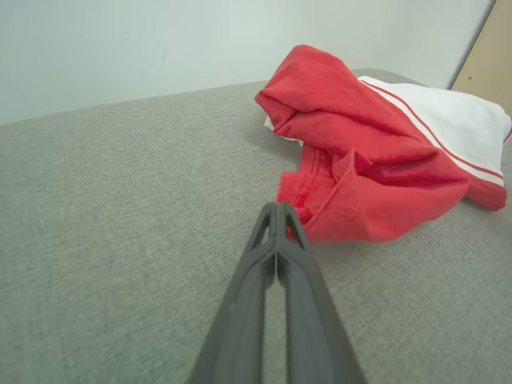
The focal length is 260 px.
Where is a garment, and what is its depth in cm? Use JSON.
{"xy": [404, 140], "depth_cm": 18.0}
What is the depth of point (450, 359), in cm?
12.7
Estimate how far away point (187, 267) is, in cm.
13.9
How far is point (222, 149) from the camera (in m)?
0.231
